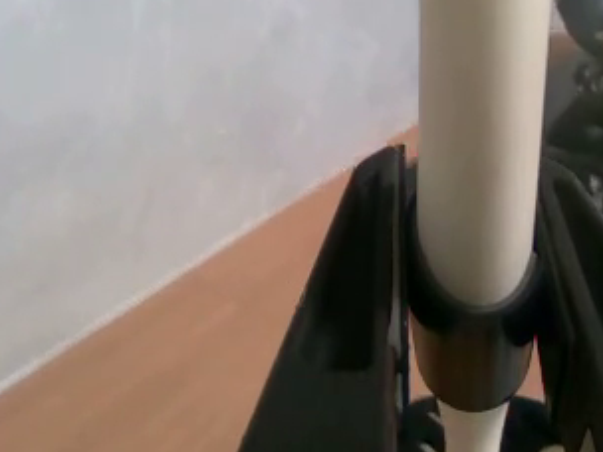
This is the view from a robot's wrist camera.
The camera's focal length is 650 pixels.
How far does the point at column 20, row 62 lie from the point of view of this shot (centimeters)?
Approximately 53.1 cm

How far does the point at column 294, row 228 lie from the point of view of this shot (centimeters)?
Approximately 77.9 cm

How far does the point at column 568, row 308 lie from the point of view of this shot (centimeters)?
Approximately 8.1 cm

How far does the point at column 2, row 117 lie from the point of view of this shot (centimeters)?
Approximately 53.8 cm

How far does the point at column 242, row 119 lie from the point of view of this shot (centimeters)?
Approximately 72.0 cm

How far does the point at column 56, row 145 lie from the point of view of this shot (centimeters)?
Approximately 57.6 cm

